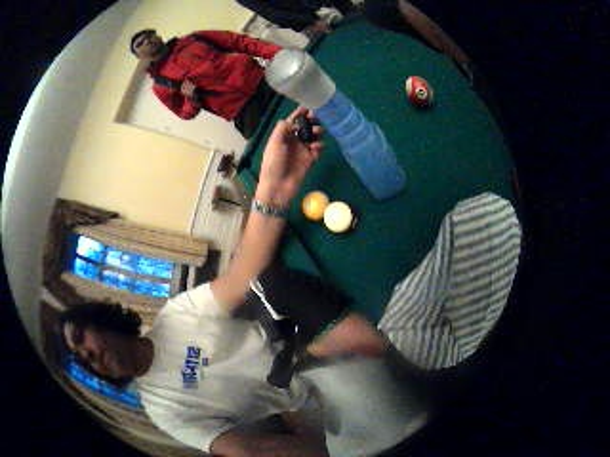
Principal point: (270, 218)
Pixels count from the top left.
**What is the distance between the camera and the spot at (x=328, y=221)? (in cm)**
22.9 cm.

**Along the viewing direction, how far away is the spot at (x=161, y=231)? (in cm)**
187.6 cm.

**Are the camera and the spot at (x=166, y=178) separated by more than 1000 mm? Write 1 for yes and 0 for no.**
1

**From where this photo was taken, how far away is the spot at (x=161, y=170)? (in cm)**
190.5 cm.

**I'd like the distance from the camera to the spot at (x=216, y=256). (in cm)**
248.6 cm.

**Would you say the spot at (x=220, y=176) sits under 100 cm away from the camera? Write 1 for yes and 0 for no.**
0

